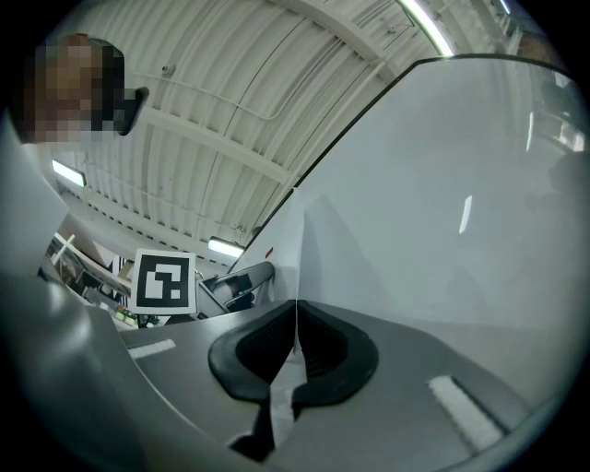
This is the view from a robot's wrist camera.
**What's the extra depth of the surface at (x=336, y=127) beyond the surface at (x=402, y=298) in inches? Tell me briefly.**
Something like 43.4 inches.

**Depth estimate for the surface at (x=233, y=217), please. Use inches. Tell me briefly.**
68.9 inches or so.

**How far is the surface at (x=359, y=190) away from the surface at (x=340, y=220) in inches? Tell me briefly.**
Looks like 1.7 inches.

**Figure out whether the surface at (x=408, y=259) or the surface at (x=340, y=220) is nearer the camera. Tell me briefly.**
The surface at (x=408, y=259), it seems.

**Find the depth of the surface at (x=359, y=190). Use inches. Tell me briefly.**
The depth is 6.0 inches.

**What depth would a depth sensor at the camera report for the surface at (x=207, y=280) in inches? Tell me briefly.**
I'd estimate 5.8 inches.

